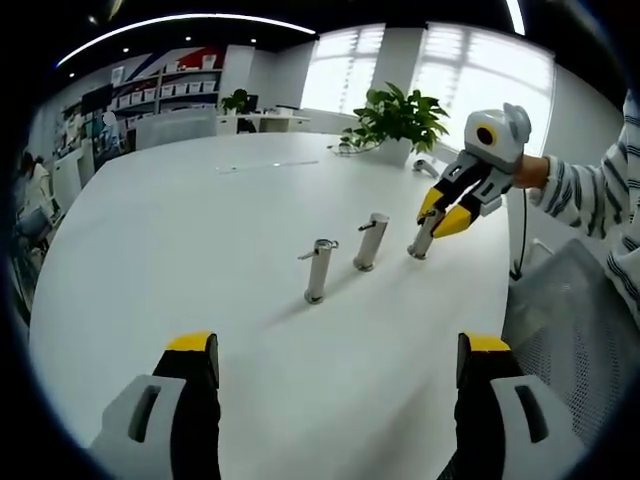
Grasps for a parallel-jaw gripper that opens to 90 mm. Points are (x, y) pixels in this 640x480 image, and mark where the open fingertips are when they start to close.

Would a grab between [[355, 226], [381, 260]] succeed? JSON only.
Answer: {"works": true}

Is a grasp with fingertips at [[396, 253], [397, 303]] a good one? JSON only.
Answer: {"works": false, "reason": "misses"}

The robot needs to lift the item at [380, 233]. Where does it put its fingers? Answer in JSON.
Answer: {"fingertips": [[353, 227], [389, 257]]}

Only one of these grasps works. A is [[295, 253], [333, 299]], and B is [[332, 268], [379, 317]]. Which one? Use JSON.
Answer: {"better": "A", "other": "finger_hits_object"}

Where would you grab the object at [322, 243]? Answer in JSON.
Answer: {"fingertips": [[296, 252], [331, 298]]}

